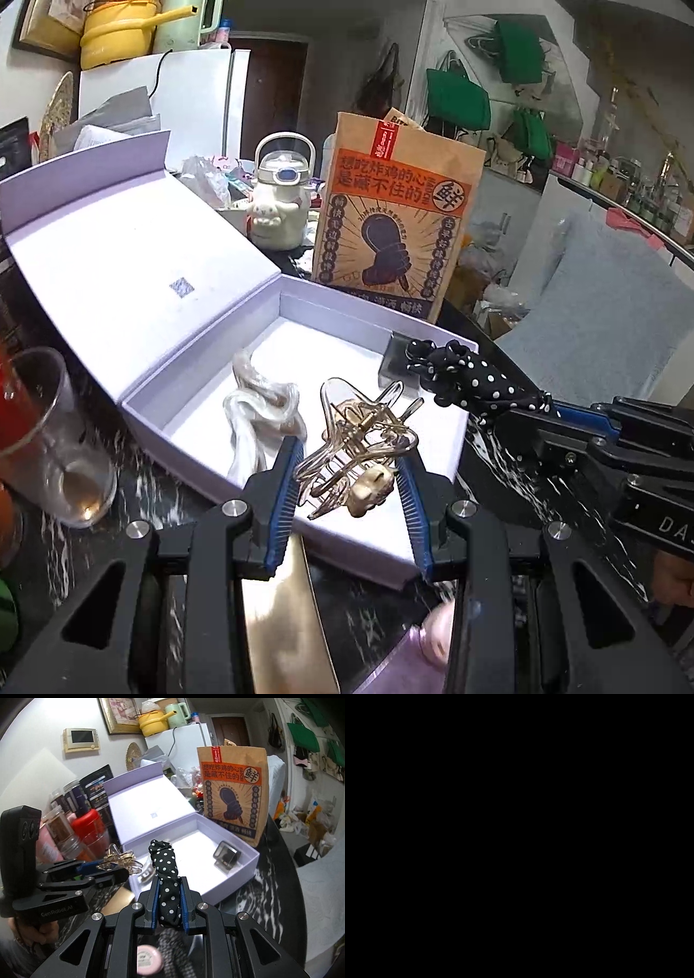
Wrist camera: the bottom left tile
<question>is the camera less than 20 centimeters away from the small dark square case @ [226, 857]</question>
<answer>Nope.</answer>
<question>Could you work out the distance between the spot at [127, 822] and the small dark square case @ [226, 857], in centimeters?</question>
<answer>Roughly 26.7 centimeters.</answer>
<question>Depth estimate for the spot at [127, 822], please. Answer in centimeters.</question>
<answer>Roughly 35.2 centimeters.</answer>
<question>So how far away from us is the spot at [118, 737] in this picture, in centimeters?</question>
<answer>64.9 centimeters.</answer>
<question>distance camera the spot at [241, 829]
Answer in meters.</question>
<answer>The camera is 0.279 meters from the spot at [241, 829].</answer>
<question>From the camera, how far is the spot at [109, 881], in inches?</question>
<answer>It's 5.0 inches away.</answer>
